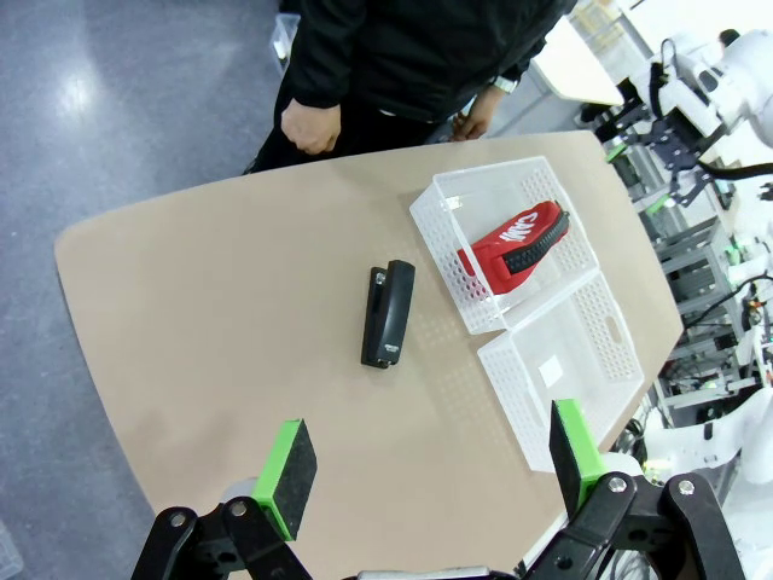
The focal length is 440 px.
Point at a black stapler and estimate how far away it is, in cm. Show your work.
Position in the image: (390, 290)
Opposite edges: (381, 368), (394, 260)
Apparent size = √((394 − 381)² + (368 − 260)²) = 109 px
Real size ≈ 11.8 cm
Depth = focal length × real size ÷ apparent size = 440 × 11.8 ÷ 109 = 47.6 cm
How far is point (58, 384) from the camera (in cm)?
96.2
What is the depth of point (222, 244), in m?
0.433
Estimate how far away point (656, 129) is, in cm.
46.7
